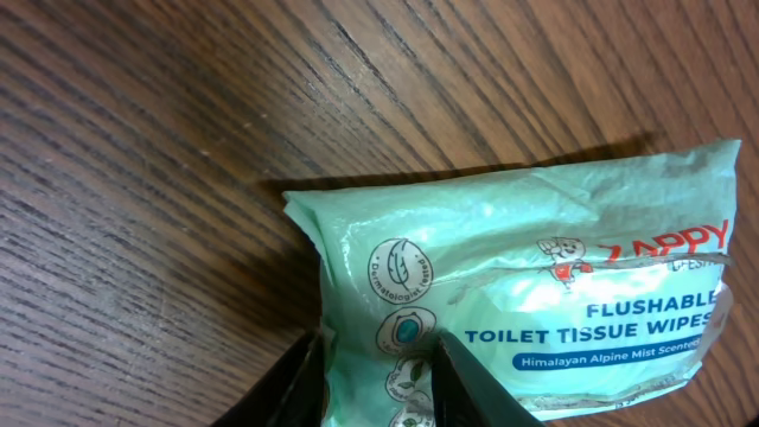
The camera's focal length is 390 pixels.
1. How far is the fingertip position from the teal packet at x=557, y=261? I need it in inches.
Approximately 2.0 inches
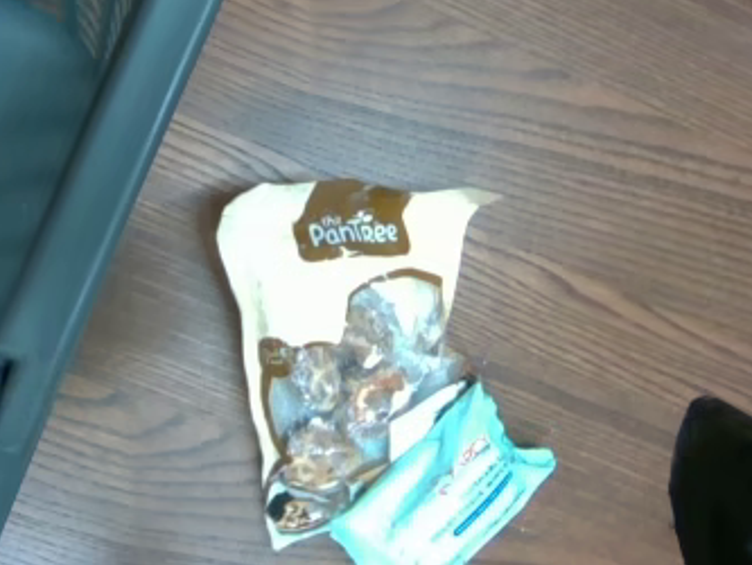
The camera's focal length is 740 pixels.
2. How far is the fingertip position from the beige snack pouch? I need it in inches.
Approximately 12.2 inches
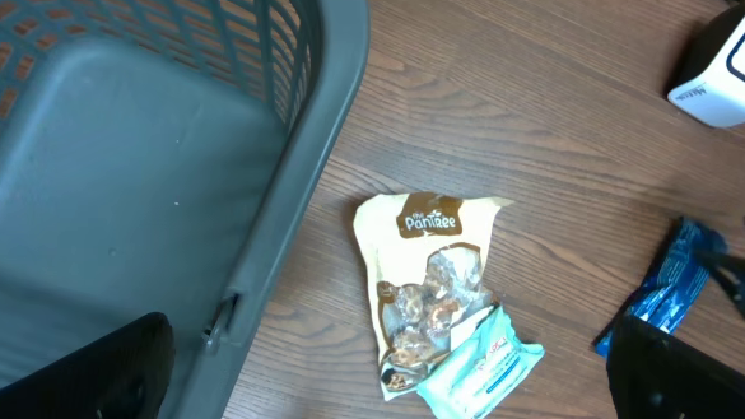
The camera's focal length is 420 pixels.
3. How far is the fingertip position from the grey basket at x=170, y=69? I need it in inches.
Approximately 15.2 inches
